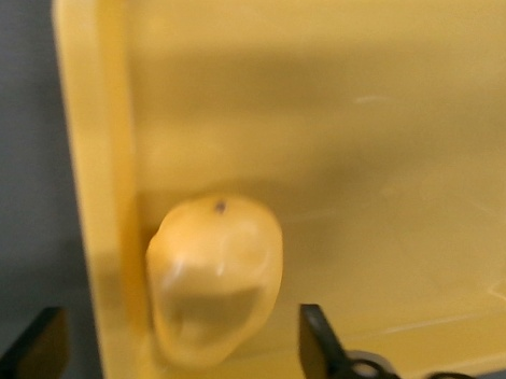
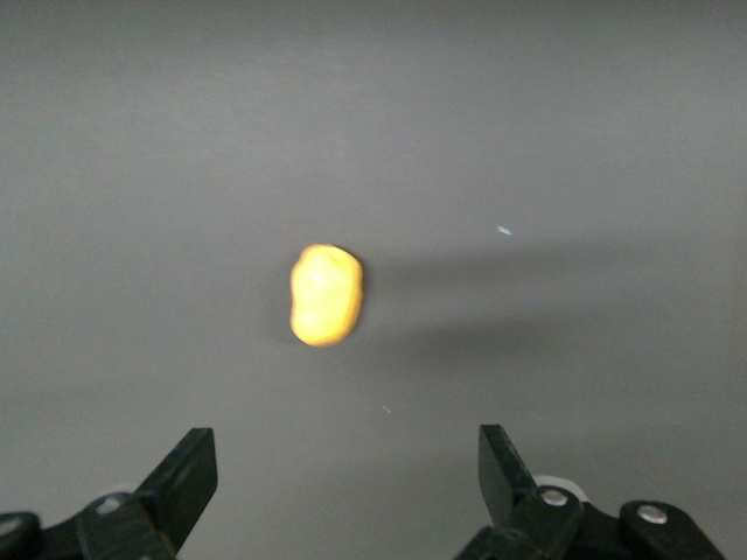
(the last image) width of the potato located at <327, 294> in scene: 68mm
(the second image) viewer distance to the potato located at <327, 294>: 400mm
